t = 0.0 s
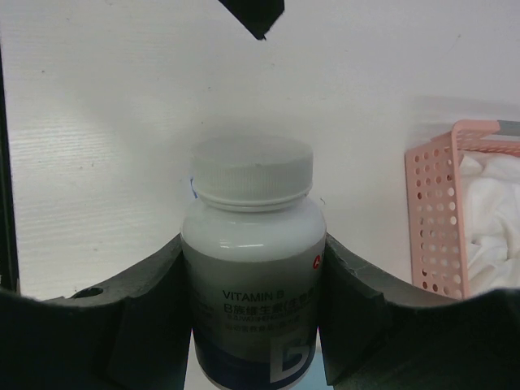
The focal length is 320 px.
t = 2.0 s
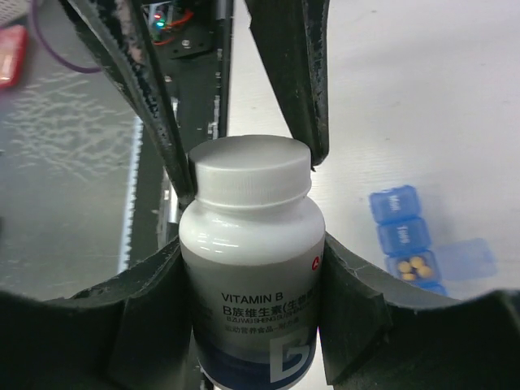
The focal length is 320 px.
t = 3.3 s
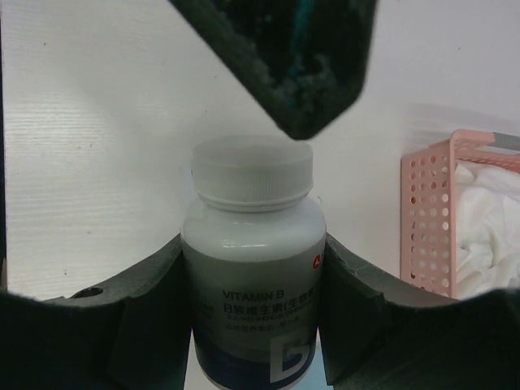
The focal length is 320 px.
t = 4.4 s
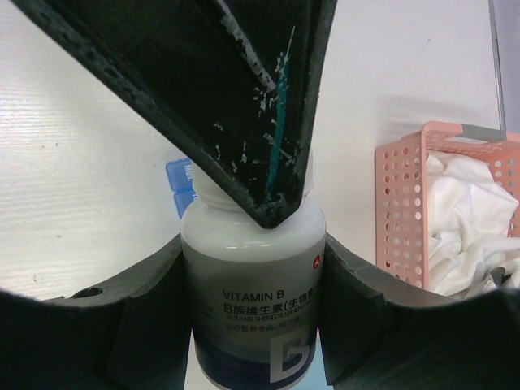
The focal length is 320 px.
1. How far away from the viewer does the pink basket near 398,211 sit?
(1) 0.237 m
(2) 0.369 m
2
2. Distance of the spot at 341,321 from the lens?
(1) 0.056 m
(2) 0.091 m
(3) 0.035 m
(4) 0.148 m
2
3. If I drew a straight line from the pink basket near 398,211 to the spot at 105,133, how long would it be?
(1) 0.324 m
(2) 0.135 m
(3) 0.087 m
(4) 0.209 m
1
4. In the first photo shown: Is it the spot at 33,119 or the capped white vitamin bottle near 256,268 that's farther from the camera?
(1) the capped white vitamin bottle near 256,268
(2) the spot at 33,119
2
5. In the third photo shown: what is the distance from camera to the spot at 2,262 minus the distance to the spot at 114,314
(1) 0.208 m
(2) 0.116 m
1
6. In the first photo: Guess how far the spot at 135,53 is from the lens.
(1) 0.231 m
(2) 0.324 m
2
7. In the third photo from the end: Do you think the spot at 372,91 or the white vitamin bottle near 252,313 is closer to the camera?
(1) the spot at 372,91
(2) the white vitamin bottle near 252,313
2
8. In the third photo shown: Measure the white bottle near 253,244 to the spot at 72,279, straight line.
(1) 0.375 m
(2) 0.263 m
2
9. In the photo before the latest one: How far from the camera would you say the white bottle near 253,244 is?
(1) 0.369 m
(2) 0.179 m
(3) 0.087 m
3
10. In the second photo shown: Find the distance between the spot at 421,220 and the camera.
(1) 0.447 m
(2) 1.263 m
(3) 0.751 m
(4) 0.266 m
4
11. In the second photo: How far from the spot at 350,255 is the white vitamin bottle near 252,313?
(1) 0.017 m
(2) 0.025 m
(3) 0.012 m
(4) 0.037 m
4
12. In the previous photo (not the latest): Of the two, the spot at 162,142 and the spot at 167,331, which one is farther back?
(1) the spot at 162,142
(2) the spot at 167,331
1
